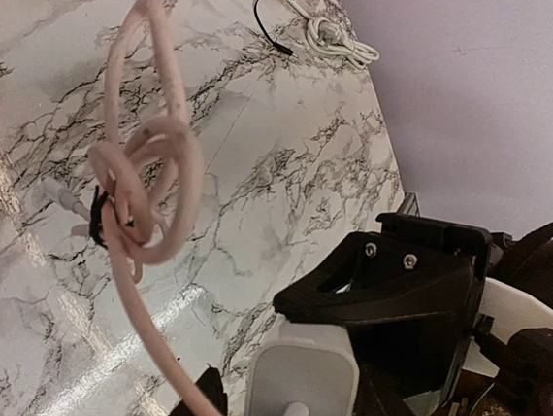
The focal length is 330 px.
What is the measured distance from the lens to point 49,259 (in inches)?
7.39

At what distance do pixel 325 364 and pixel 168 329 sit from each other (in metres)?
0.21

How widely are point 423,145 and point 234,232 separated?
473 mm

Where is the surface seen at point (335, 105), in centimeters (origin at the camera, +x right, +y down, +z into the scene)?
(8.6, -15.2, 46.5)

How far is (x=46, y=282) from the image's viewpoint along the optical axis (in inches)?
7.23

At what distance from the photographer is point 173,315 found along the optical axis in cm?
25.7

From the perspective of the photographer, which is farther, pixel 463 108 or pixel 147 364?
pixel 463 108

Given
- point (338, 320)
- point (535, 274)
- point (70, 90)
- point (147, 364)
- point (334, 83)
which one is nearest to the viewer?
point (338, 320)

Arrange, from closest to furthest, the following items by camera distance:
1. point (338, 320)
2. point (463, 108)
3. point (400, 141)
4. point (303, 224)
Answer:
point (338, 320) → point (303, 224) → point (463, 108) → point (400, 141)

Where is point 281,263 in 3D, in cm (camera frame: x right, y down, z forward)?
(0.6, 6.2, 36.1)

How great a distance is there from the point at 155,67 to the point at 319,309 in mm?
250

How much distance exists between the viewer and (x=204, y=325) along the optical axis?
0.915 ft

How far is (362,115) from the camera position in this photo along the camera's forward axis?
53.0cm

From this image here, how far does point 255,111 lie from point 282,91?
5.8cm

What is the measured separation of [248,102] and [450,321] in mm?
287

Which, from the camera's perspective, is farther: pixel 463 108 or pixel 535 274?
pixel 463 108

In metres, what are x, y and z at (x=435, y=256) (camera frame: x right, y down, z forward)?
(0.066, 0.020, 0.124)

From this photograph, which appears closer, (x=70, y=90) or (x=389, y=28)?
(x=70, y=90)

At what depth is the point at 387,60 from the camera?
0.57 metres

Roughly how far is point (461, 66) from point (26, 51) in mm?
623

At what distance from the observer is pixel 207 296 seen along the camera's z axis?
0.28 metres

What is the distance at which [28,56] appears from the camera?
0.572 ft

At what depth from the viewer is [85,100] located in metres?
0.21
